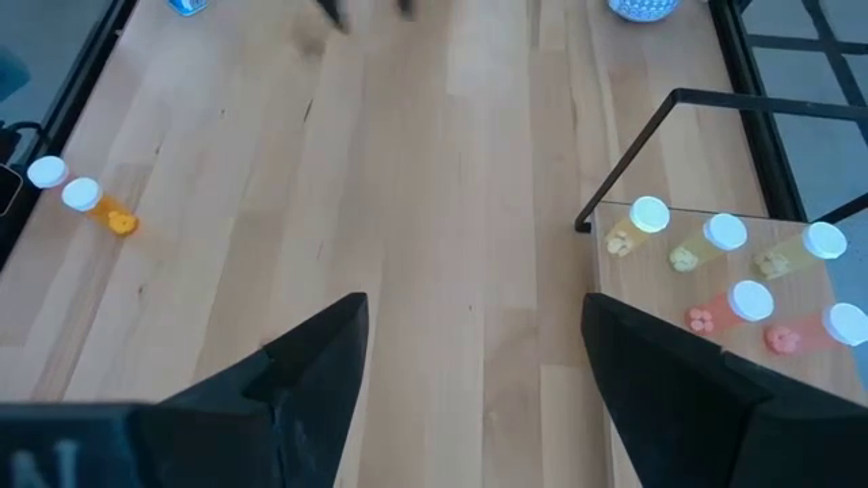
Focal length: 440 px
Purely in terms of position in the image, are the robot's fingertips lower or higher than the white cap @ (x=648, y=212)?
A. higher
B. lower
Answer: B
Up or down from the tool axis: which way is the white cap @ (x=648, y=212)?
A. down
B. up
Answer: A
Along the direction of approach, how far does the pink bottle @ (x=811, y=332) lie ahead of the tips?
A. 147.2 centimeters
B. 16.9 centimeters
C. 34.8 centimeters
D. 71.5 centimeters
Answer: B
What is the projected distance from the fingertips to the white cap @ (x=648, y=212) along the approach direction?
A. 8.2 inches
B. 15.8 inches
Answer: A
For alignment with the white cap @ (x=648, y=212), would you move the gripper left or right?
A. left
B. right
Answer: B
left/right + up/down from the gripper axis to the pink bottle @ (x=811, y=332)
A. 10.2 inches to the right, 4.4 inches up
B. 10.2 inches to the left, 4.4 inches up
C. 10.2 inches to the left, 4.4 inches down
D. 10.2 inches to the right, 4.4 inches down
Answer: D
